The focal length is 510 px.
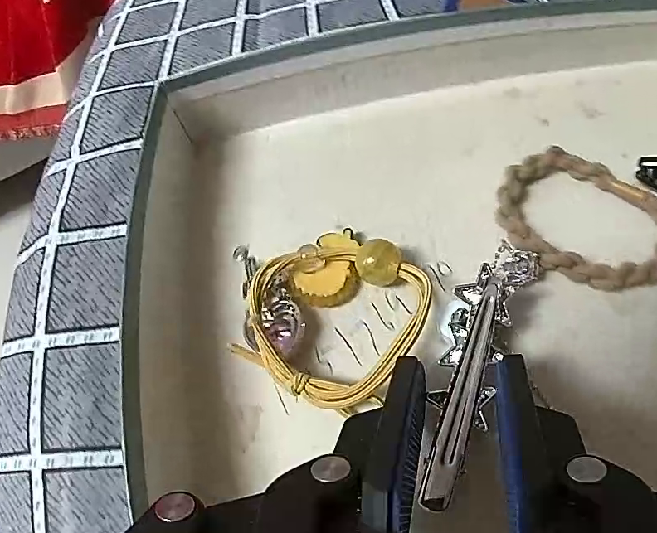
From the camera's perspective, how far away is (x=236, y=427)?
5.43 inches

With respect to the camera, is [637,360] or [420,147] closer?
[637,360]

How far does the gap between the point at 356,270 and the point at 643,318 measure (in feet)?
0.280

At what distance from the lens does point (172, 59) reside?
0.797ft

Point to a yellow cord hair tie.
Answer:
[340,329]

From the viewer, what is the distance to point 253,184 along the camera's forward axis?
18.2 centimetres

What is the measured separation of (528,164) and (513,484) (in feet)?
0.378

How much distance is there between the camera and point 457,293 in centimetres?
14.0

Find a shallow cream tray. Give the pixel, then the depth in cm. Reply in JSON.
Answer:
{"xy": [191, 105], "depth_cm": 18.0}

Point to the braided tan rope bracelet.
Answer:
(589, 238)

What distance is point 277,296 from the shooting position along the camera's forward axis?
14.7 centimetres

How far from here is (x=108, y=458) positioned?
0.478 ft

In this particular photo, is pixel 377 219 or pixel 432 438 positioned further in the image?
pixel 377 219

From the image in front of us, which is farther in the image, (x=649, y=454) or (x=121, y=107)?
(x=121, y=107)

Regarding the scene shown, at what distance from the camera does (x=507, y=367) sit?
0.357ft

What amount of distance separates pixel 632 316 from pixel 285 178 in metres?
0.123

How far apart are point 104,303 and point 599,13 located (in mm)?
218

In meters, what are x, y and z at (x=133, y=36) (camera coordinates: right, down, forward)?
(-0.119, -0.125, 0.259)

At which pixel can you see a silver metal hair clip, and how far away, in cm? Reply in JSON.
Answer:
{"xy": [477, 337], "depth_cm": 12.9}

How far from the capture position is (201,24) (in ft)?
0.838

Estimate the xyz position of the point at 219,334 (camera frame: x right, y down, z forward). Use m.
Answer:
(-0.034, 0.020, 0.153)
